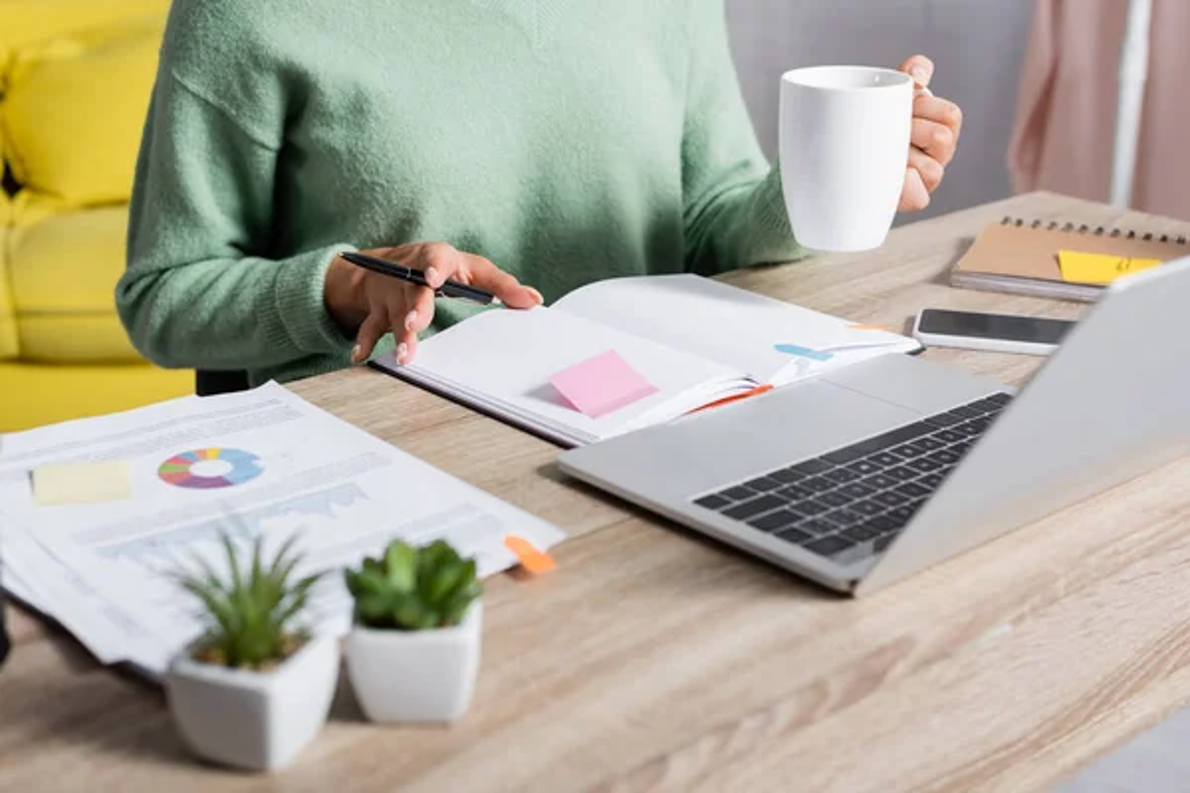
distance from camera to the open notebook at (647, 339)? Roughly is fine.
approximately 148 centimeters
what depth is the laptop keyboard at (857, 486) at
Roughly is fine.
approximately 126 centimeters
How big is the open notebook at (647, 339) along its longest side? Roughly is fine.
approximately 34 centimeters
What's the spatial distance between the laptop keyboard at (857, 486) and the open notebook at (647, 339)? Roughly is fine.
approximately 26 centimeters
